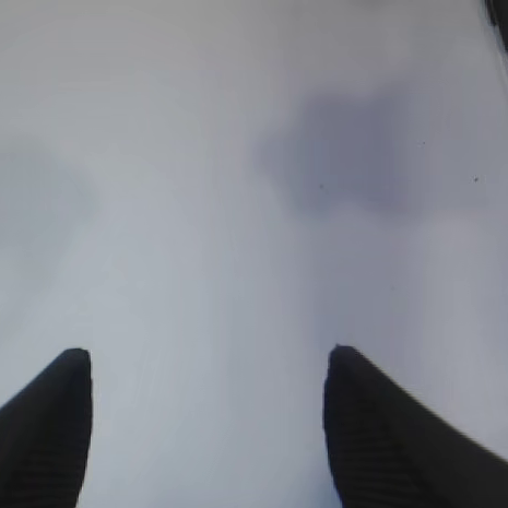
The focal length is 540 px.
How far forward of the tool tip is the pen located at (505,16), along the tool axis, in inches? 8.6 in.
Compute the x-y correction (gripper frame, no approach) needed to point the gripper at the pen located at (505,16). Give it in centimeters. Right 16.3 cm, up 8.2 cm.
